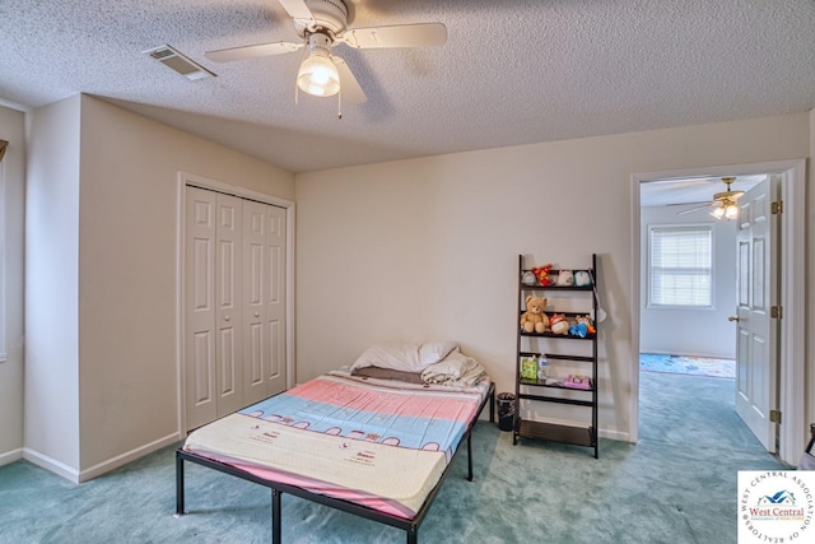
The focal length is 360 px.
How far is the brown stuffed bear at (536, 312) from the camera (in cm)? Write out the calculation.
Endpoints: (534, 295), (534, 332)
Actual size ≈ 29.6 cm
Size in the image = 332 - 295 = 37 px
Distance from the camera = focal length * actual size / size in the image = 360 * 29.6 / 37 = 288.0 cm
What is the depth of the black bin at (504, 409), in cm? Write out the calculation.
Endpoints: (505, 392), (505, 431)
Actual size ≈ 32.5 cm
Size in the image = 431 - 392 = 39 px
Distance from the camera = focal length * actual size / size in the image = 360 * 32.5 / 39 = 300.0 cm
